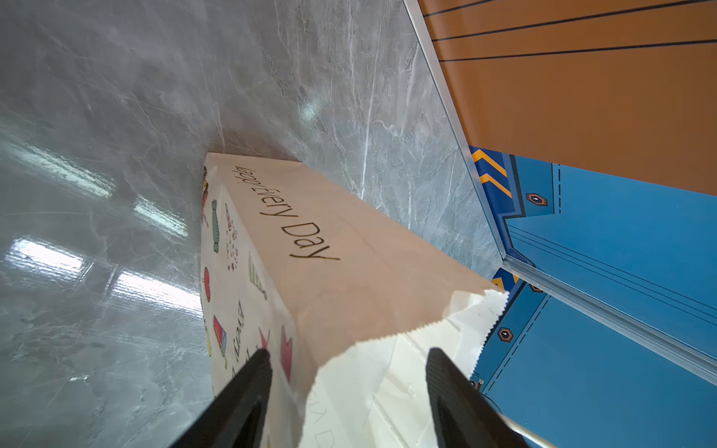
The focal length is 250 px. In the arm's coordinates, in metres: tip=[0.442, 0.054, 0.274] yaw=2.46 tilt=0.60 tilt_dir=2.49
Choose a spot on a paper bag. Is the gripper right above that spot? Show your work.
Paper bag: pixel (275, 243)
Going straight down, the gripper lands at: (222, 180)
Offset right in the picture ≈ -0.004 m
Offset up in the picture ≈ 0.020 m (measured in the arm's xy plane; from this camera angle, the point appears below the landing spot)
Picture right, in the arm's axes = (cos(yaw), sin(yaw)) = (cos(2.46), sin(2.46)) = (-0.777, 0.630)
Picture up, in the arm's axes = (-sin(yaw), cos(yaw)) = (-0.630, -0.777)
Move = offset right × picture right + offset up × picture up = -0.004 × (-0.777, 0.630) + 0.020 × (-0.630, -0.777) = (-0.009, -0.018) m
Target = tip + move = (0.442, 0.054) + (-0.009, -0.018) = (0.433, 0.036) m
Length of the move = √((-0.009)² + (-0.018)²) = 0.02012 m
Lined up (within 0.02 m)? 0.02012 ≥ 0.02, so no
